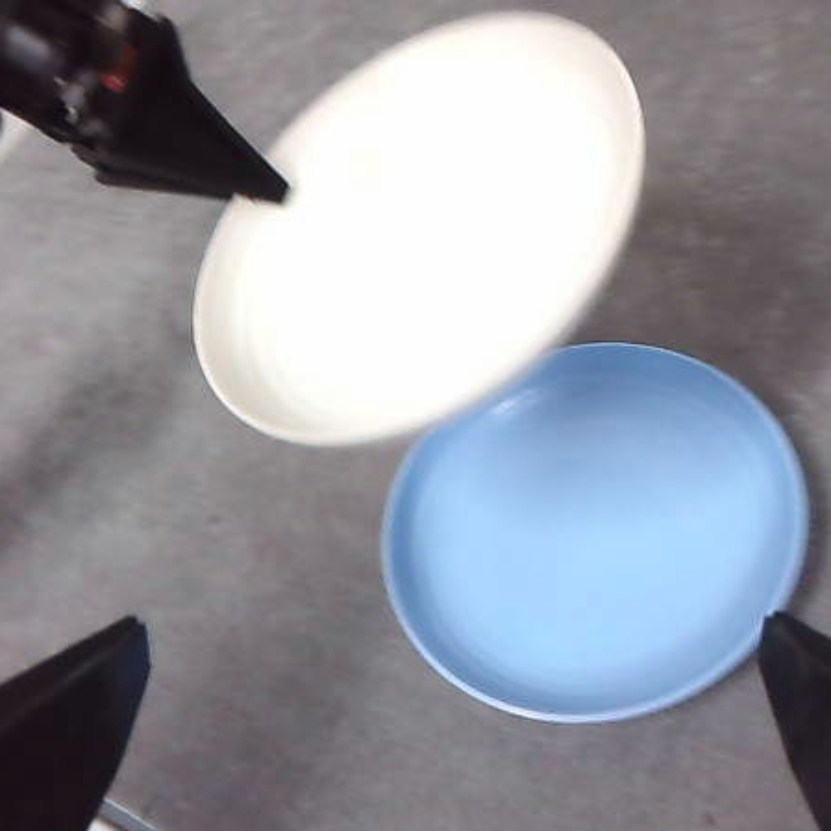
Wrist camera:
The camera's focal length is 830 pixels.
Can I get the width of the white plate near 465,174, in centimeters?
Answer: My estimate is 20.4 cm.
